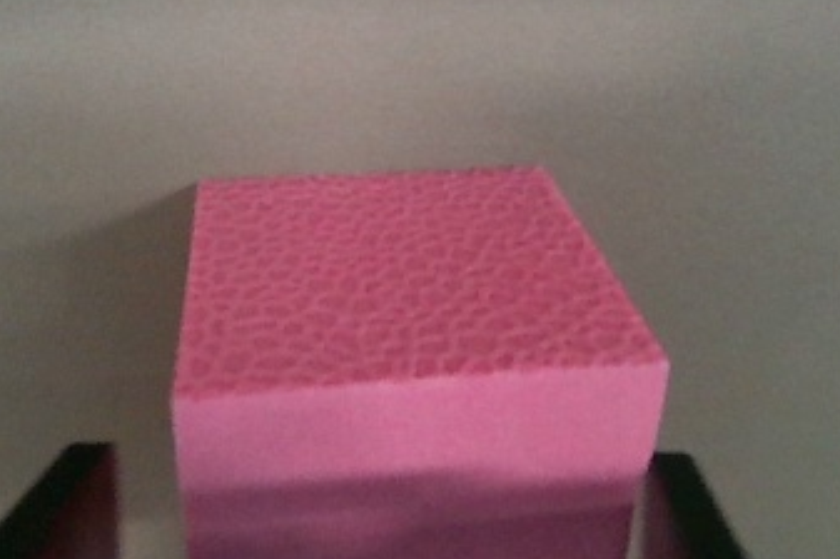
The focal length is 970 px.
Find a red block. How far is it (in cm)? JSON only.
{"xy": [420, 380], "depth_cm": 11.5}
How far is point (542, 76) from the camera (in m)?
0.162
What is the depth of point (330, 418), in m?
0.114
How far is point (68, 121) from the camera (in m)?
0.152
